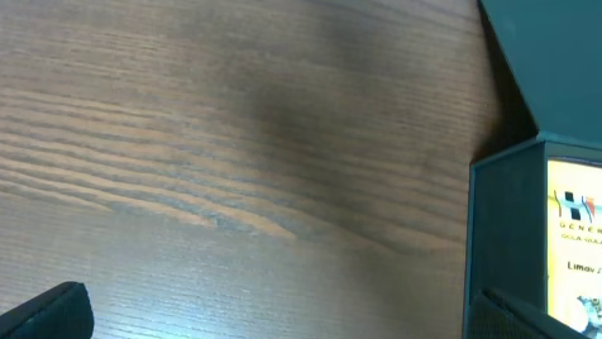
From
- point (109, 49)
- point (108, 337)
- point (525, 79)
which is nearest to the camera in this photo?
point (108, 337)

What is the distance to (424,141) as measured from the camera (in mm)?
335

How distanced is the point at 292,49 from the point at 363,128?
0.087 m

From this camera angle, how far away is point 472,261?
31.1 centimetres

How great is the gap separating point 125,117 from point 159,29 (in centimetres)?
7.8

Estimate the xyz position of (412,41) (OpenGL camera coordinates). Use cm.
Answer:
(9.5, 10.9, -35.3)

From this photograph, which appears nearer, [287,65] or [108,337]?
[108,337]

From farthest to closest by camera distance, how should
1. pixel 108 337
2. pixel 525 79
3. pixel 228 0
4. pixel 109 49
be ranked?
pixel 228 0 > pixel 109 49 > pixel 525 79 > pixel 108 337

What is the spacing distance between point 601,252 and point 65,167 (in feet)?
1.177

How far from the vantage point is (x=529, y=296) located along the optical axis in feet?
0.816

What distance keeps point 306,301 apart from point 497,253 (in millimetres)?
134

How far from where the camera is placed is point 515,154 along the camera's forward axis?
0.281 metres

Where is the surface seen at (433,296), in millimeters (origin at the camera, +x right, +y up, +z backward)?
(97, -94, -310)

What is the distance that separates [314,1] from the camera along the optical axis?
349mm

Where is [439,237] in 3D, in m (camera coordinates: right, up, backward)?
(0.105, -0.051, -0.320)

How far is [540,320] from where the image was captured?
7.7 centimetres

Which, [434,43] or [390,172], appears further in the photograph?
[434,43]

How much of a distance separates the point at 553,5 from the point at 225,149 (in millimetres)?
315

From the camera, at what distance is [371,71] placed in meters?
0.342

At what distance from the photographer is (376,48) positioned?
1.137 ft

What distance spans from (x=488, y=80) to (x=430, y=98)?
0.182 ft

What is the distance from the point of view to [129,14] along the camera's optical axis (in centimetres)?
32.5
